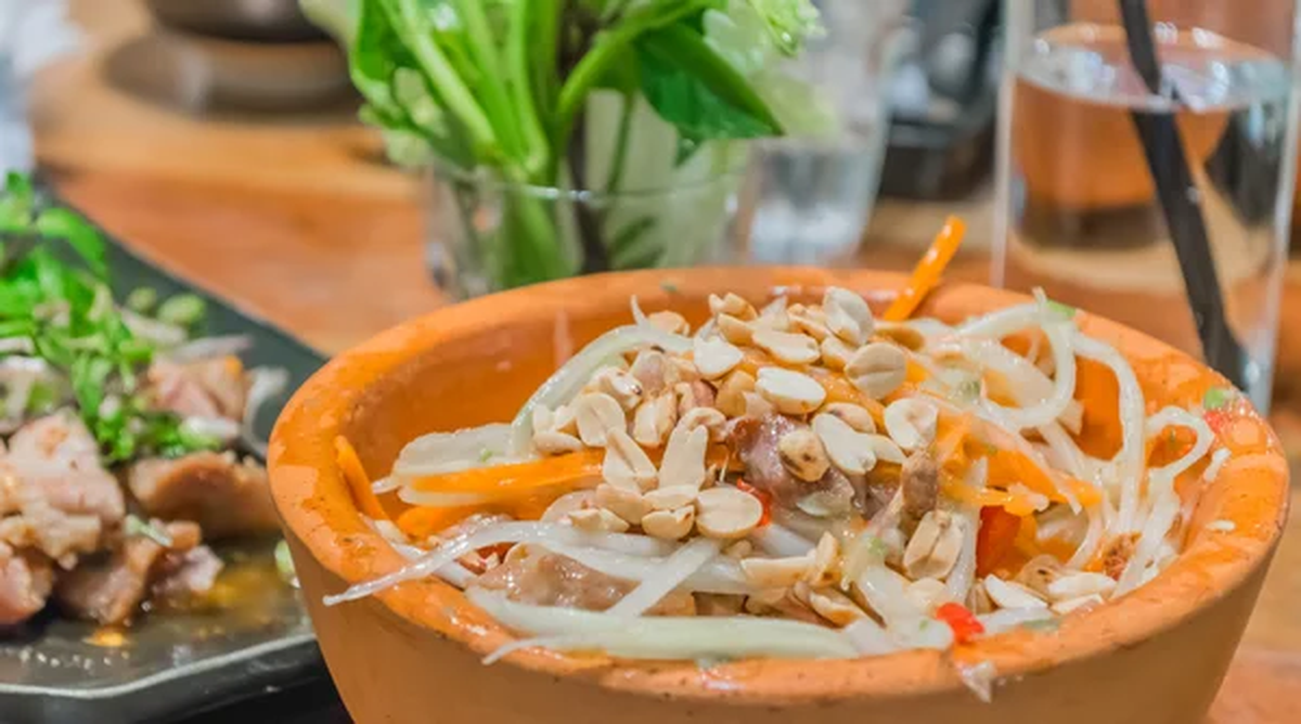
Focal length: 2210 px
**Measure longest side of the clay bowl rim. Round it. Answer in a sentence.**
The longest measurement of the clay bowl rim is around 14 centimetres.

**Which one is closer to the lens, the sliced meat on plate at (129,573) or the clay bowl rim, in this image? Answer in a sentence.**
Depth-wise, of the sliced meat on plate at (129,573) and the clay bowl rim, the nearer is the clay bowl rim.

**How far away does the shredded carrot at (517,477) sit from the point where this was shot? Round it. Answer in a sentence.**
Seen from the camera, the shredded carrot at (517,477) lies at a depth of 35 centimetres.

